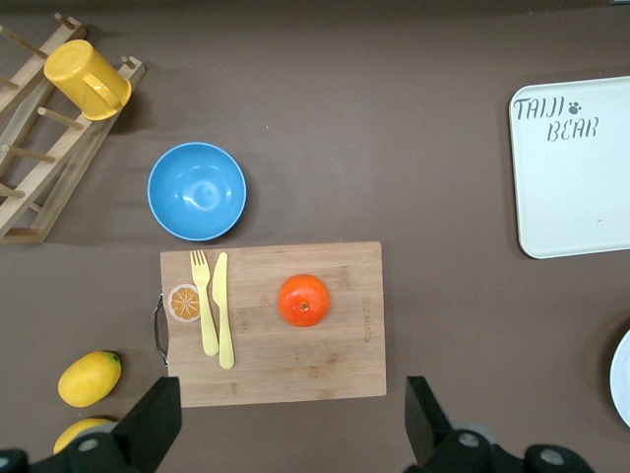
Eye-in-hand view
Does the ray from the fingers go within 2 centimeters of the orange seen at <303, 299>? no
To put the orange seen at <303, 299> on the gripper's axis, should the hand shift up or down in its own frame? down
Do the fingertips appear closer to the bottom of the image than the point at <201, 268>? yes
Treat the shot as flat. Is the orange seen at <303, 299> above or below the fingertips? above
